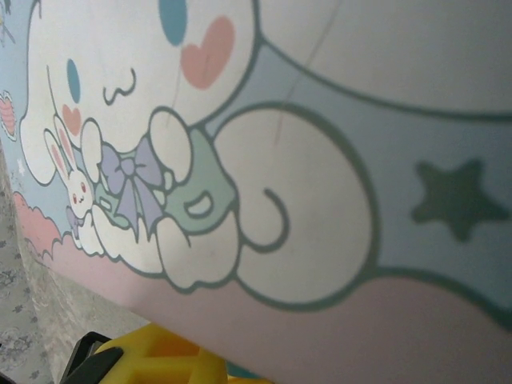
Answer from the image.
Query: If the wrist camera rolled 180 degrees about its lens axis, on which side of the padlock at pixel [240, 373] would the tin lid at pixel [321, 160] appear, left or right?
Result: Left.
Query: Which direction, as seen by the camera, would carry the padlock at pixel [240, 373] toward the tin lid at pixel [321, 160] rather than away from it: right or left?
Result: Right.
